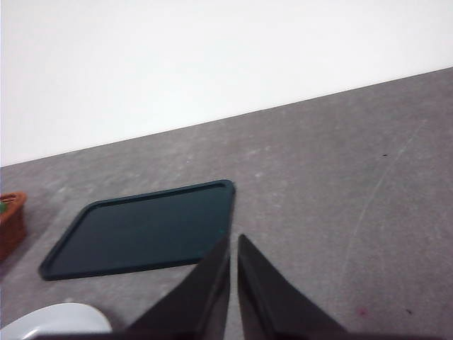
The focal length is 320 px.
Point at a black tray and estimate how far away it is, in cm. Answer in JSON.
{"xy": [167, 228], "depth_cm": 44.4}
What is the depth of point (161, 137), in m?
0.751
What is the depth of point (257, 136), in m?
0.626
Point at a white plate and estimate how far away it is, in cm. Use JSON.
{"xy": [61, 318], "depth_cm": 34.9}
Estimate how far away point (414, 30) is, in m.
0.628
